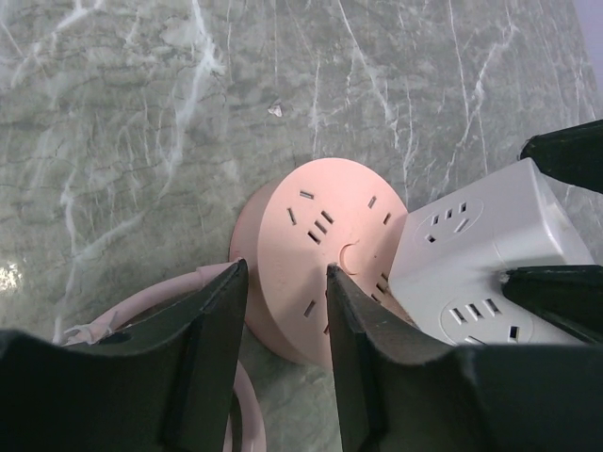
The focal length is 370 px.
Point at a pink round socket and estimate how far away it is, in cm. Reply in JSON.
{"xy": [332, 212], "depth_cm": 17.1}
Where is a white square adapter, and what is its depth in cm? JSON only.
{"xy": [505, 221], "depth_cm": 12.2}
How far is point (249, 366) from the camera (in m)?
0.168
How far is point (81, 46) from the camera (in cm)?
15.1
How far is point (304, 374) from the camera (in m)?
0.183
